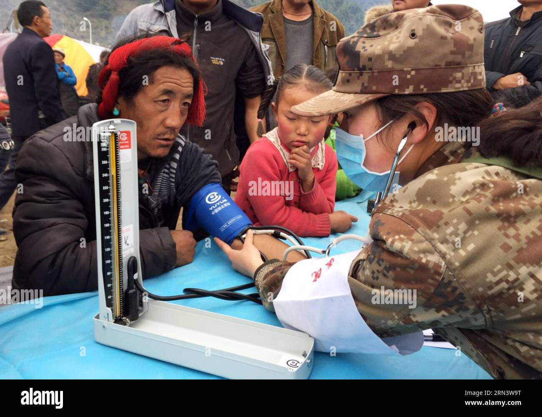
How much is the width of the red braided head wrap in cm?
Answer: Something like 18.3 centimetres.
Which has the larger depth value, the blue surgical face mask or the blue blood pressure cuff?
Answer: Looks like the blue blood pressure cuff.
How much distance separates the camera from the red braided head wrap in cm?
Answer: 113.8 centimetres.
